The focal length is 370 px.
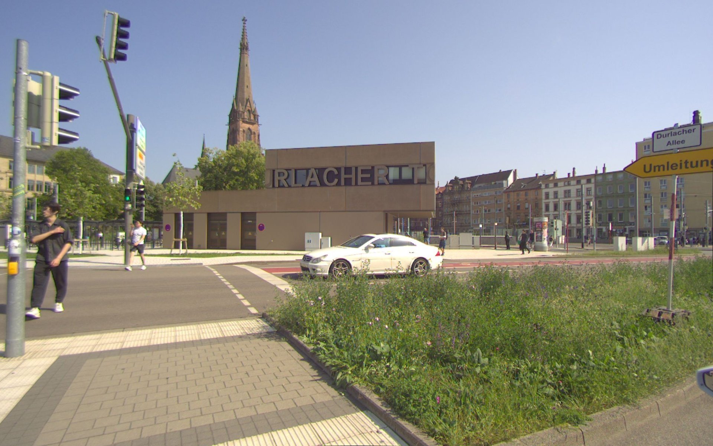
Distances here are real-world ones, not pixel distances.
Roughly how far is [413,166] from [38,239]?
72.8 ft

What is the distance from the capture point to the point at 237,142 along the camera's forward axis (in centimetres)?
7562

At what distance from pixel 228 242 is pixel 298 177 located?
8.78 m

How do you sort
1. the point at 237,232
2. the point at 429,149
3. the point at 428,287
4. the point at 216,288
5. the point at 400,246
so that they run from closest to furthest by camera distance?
the point at 428,287 < the point at 216,288 < the point at 400,246 < the point at 429,149 < the point at 237,232

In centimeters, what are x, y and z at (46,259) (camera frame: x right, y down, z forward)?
(-535, 56, 626)

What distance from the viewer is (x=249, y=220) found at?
2832 cm

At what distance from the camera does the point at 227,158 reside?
7342cm

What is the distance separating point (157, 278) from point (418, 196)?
18778mm

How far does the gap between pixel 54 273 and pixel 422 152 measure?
2251 centimetres

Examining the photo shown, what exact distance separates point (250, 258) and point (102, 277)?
7.45 m

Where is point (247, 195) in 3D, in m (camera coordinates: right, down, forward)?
(-8.68, -2.25, 28.49)

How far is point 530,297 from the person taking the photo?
6428 millimetres

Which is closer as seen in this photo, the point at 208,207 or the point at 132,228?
the point at 132,228

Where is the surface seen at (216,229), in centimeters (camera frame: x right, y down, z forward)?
(-1149, 26, 2941)

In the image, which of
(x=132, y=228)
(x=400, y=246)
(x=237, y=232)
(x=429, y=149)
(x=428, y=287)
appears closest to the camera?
(x=428, y=287)

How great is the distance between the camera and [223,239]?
96.2 ft

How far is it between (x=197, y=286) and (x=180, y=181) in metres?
14.5

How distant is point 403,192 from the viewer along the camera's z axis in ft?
85.5

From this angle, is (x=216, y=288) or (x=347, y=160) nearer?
(x=216, y=288)

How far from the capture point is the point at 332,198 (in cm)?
2712

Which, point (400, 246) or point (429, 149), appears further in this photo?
point (429, 149)

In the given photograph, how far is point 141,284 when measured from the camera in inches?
356

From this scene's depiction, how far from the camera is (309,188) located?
27465mm
